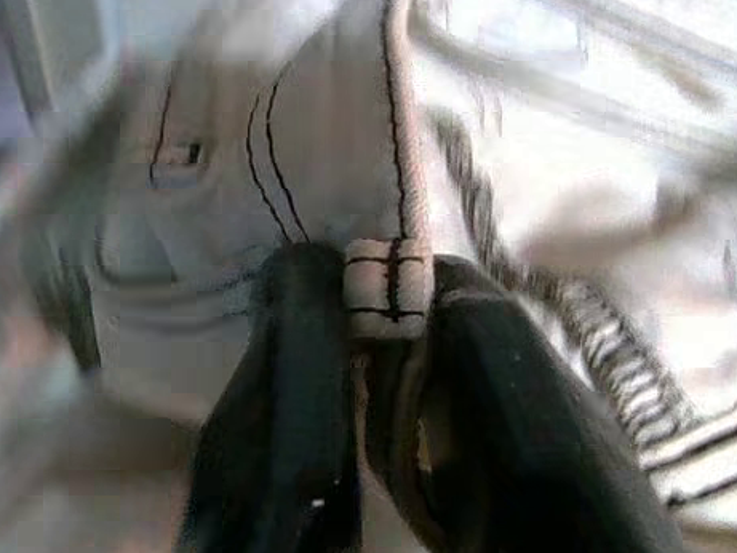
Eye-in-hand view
### Depth-wise, how much farther is the spot at pixel 278,162 than the spot at pixel 427,299?
A) 6.1 cm
B) 2.9 cm
B)

### Verify: the spot at pixel 413,200 has smaller depth from the camera than the spot at pixel 344,320.
A) No
B) Yes
A)

### Distance of the spot at pixel 387,190 from the lens?
A) 9.1 cm
B) 31.0 cm
C) 57.1 cm
D) 16.8 cm
A)

### How far is the spot at pixel 427,299 to the spot at pixel 413,200?
1.7 cm

